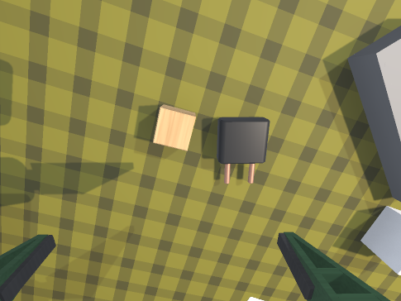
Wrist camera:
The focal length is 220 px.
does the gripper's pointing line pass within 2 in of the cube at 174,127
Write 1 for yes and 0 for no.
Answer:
1
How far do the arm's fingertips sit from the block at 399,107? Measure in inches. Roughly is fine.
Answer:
Approx. 7 in
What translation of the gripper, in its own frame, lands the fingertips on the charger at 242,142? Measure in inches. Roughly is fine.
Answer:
2 in right, 0 in up, 3 in forward
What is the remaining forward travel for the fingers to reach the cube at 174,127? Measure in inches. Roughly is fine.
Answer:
Approx. 3 in
